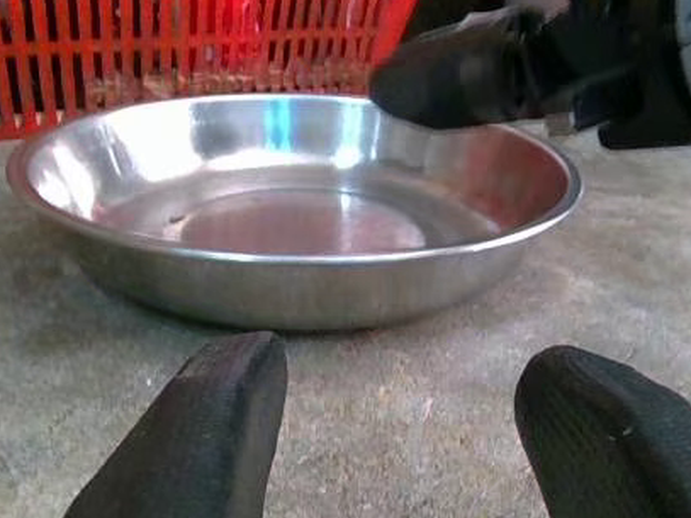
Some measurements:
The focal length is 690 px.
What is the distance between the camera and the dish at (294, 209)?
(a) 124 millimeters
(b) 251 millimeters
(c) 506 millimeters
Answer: b
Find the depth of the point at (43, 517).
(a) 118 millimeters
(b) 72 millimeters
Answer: a
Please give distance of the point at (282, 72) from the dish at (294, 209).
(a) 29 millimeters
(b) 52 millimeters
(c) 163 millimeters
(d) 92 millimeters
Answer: c
